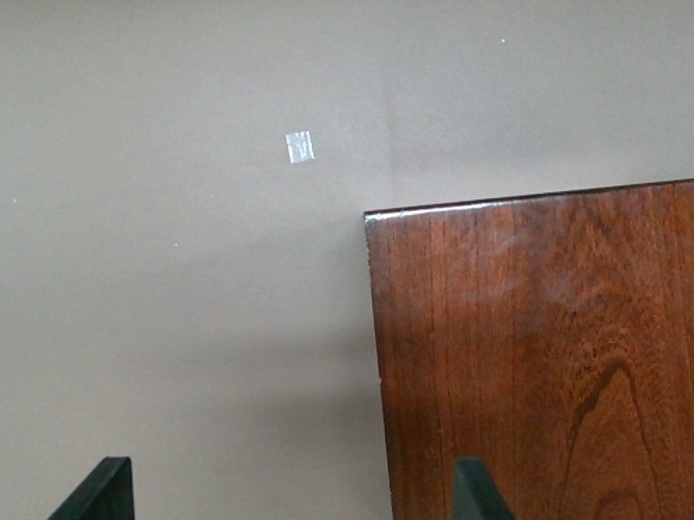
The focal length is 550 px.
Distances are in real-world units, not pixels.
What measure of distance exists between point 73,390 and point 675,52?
28.08 inches

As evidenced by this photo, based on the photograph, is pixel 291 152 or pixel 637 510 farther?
pixel 291 152

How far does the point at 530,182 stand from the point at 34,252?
527 mm

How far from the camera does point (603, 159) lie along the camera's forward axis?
0.553 meters

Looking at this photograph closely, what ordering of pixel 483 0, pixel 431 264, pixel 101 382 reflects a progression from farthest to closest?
pixel 101 382
pixel 483 0
pixel 431 264

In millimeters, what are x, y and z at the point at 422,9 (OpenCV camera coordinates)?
(75, -250, 547)

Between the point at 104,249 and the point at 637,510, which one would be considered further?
the point at 104,249

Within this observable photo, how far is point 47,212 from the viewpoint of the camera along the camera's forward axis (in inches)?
22.40

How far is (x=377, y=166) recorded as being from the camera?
55.9 cm

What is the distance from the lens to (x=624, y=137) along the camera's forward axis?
551 mm

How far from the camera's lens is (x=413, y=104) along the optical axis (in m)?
0.554

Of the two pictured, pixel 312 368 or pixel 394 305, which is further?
pixel 312 368

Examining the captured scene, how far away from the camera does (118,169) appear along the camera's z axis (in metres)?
0.564

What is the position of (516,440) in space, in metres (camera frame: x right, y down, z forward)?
(0.113, 0.121, 0.365)

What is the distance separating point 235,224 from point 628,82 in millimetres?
420

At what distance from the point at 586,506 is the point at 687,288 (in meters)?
0.159

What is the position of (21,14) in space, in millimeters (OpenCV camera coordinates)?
(-340, -256, 555)

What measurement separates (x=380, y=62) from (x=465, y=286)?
0.962ft

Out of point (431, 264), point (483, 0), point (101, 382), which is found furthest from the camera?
point (101, 382)

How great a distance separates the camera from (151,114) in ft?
1.834

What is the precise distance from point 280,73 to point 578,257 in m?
0.349

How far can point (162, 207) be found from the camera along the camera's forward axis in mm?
566

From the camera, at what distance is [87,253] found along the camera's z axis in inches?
22.49
